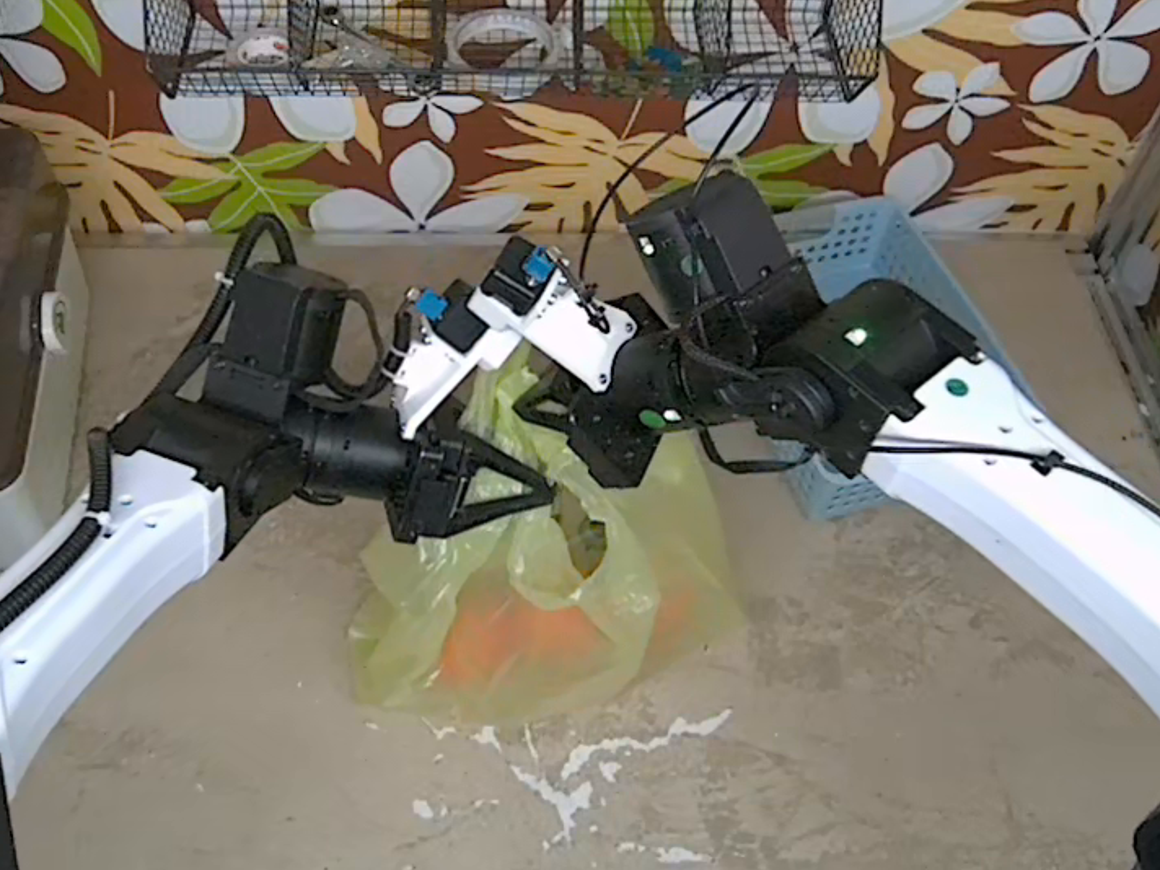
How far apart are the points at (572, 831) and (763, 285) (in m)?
0.47
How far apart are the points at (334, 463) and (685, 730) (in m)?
0.39
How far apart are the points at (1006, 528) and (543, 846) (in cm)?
48.4
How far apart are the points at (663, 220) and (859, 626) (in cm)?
51.8
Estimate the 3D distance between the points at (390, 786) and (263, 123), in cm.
62.5
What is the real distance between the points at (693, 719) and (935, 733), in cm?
18.6
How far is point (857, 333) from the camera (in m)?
0.54
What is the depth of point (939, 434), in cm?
51.7
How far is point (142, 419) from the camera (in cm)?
63.7
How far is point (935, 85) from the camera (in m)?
1.12
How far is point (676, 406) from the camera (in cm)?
63.8
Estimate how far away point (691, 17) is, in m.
1.02
